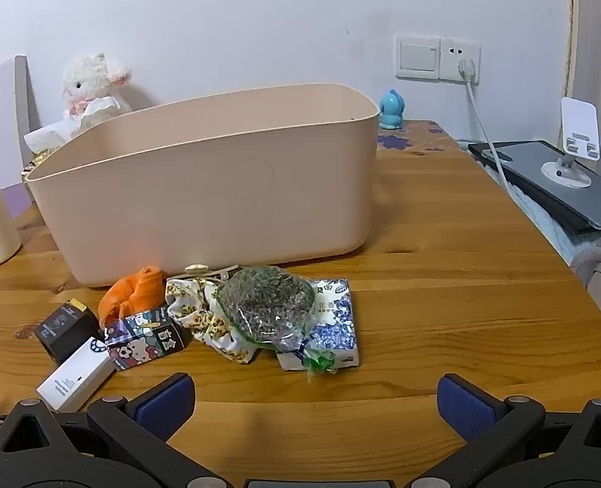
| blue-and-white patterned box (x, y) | (336, 323) |
